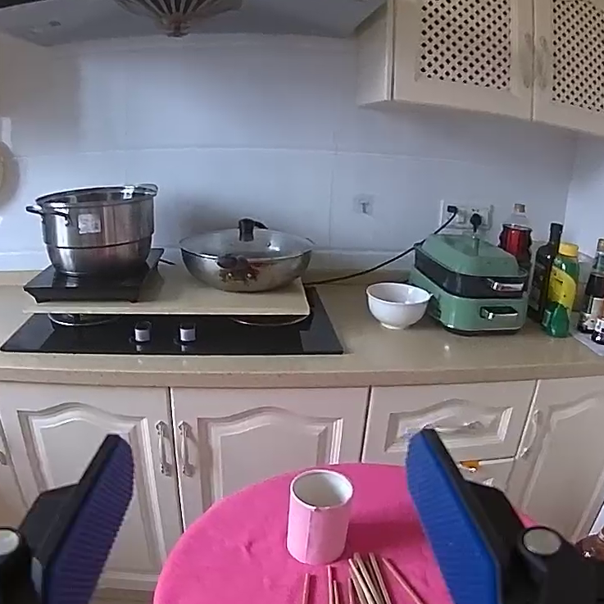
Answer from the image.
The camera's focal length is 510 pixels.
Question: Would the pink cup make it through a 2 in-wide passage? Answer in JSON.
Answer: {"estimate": false}

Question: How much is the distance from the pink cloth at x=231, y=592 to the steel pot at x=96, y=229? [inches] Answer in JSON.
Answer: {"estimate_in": 32.0}

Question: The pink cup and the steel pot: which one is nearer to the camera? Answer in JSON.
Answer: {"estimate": "pink cup"}

